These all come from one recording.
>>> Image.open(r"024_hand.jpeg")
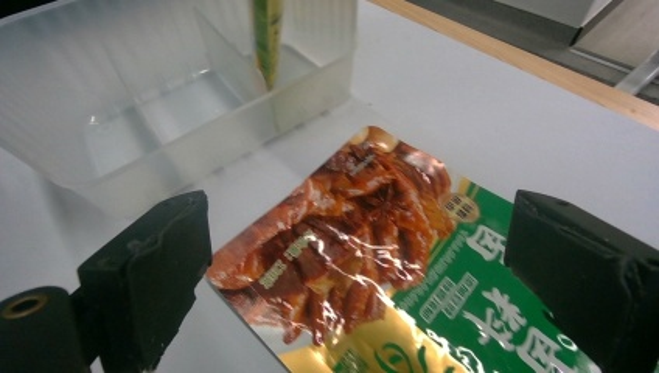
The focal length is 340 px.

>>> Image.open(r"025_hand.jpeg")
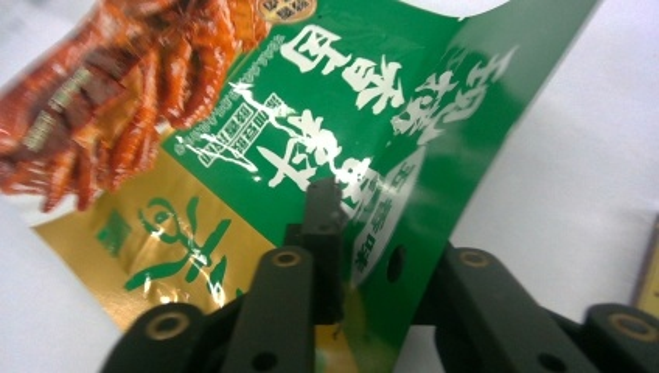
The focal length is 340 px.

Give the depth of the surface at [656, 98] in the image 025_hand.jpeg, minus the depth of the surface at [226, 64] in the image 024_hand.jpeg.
-6.7 inches.
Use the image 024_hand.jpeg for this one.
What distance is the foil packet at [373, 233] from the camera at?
About 8.0 inches.
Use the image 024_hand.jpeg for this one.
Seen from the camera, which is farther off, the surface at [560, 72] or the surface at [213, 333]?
The surface at [560, 72].
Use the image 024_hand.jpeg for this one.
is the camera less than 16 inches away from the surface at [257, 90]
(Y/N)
Y.
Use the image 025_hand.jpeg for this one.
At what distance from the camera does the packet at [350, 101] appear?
About 5.3 inches.
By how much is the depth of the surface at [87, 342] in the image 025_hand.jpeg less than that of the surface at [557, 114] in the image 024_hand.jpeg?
5.8 inches.
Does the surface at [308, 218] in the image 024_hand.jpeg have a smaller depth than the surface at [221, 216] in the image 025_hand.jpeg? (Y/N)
N.
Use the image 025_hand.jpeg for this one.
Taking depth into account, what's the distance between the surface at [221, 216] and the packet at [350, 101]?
About 2.7 inches.
